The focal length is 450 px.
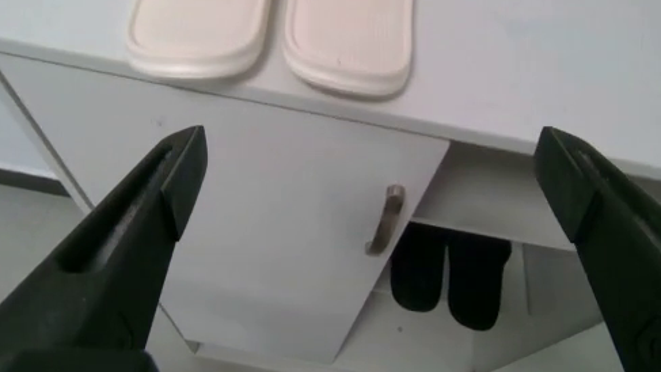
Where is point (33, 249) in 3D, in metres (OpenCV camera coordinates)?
(-0.699, 0.147, 1.068)

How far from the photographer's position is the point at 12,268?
3.433ft

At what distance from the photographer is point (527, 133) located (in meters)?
0.258

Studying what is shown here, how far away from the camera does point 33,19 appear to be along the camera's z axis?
282 millimetres

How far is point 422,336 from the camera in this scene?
34.52 inches

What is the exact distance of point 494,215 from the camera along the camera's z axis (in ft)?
1.588

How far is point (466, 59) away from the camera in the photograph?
0.967 feet

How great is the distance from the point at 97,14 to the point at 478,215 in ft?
1.294

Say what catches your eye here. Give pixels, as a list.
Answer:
- white wooden cabinet (591, 42)

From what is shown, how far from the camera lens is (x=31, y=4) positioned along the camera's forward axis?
0.293m

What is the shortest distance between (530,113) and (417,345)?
696mm

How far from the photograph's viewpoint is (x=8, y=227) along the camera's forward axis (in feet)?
3.495

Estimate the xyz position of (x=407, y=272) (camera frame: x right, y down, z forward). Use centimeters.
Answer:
(11.7, 13.1, 69.0)
